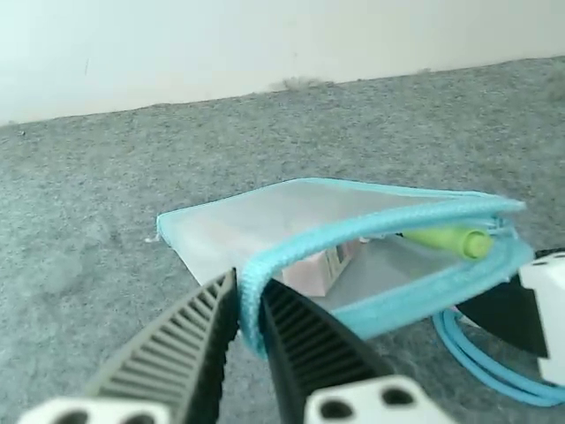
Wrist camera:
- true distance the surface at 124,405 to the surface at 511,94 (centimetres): 46
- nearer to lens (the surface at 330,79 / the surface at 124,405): surface at 124,405
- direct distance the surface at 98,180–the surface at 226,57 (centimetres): 19
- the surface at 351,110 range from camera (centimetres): 42
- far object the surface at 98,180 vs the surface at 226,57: surface at 226,57
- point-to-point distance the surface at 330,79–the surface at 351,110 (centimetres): 7
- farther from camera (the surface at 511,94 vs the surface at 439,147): surface at 511,94
